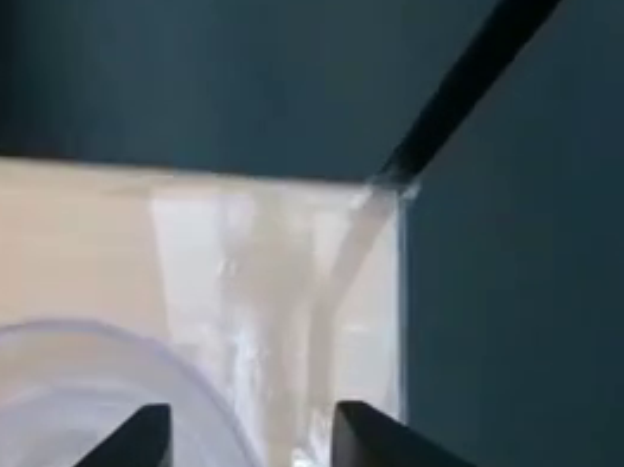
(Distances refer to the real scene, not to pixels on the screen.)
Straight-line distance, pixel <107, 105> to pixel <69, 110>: 15 mm.
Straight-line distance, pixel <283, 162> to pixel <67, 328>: 112 mm.
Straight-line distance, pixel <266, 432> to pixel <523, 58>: 198 mm.
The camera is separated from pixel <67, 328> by 219 mm.
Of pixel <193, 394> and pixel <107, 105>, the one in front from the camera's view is pixel <193, 394>.
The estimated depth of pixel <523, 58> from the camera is 336 mm.
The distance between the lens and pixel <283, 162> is 295 mm.
